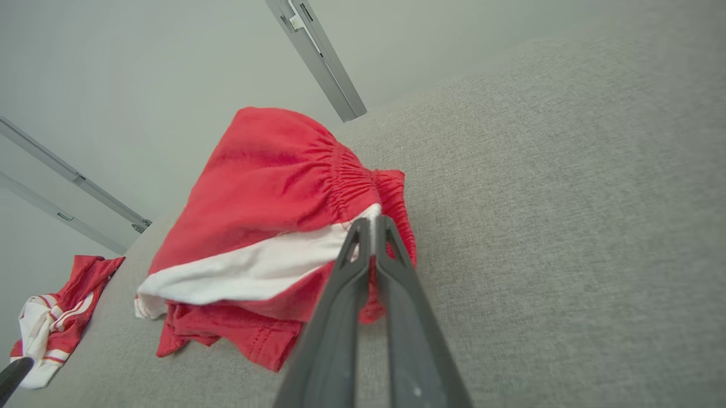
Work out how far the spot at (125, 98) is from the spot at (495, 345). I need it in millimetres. 1001 millimetres
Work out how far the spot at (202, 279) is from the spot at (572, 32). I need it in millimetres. 375 millimetres
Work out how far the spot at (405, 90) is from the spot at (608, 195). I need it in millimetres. 563 millimetres
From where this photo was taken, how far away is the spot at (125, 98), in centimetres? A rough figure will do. 74 centimetres
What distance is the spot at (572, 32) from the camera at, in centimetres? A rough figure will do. 27 centimetres
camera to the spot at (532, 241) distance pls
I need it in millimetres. 147 millimetres
